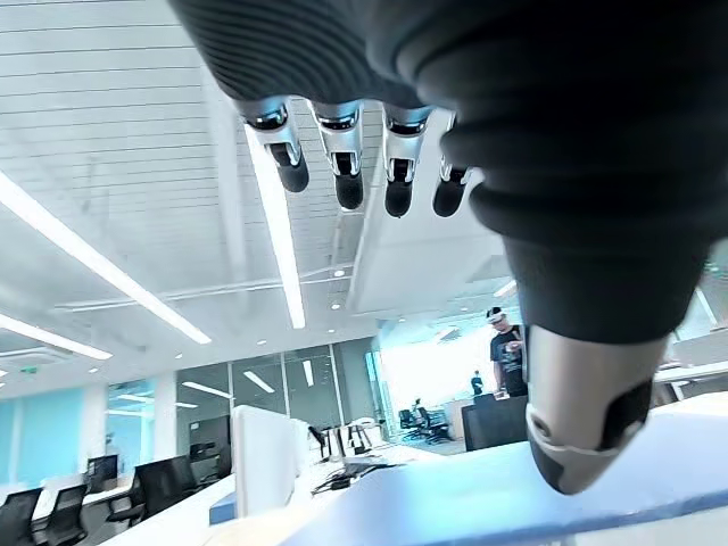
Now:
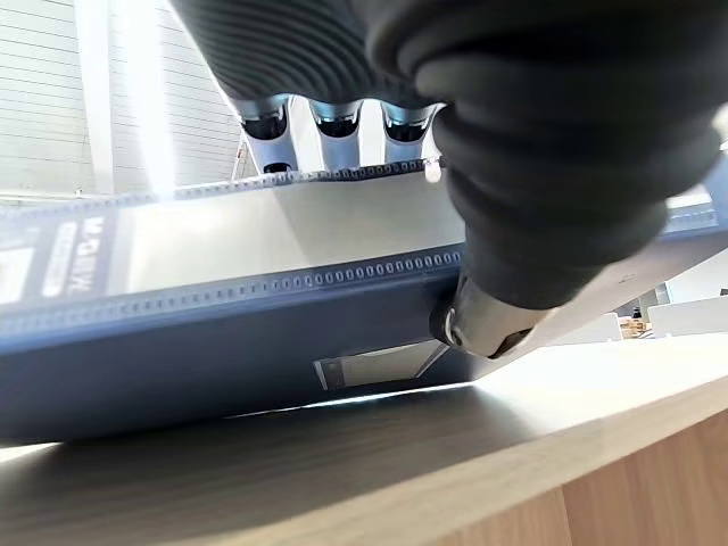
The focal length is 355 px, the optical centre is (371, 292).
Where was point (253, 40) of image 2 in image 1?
on the gripper
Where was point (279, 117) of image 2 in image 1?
on the gripper
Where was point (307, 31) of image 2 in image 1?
on the gripper
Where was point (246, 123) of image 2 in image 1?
on the gripper
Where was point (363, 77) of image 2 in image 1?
on the gripper
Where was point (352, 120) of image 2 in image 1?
on the gripper
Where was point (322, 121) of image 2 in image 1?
on the gripper
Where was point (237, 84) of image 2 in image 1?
on the gripper
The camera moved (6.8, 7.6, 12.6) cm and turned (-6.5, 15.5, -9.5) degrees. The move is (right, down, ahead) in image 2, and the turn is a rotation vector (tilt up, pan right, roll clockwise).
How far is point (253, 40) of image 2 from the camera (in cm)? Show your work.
Same point in image 1: it moves with the camera, so can't triangulate
Estimated depth ≈ 7.3 cm
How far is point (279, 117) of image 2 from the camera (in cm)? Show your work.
Same point in image 1: it moves with the camera, so can't triangulate
Estimated depth ≈ 11.1 cm
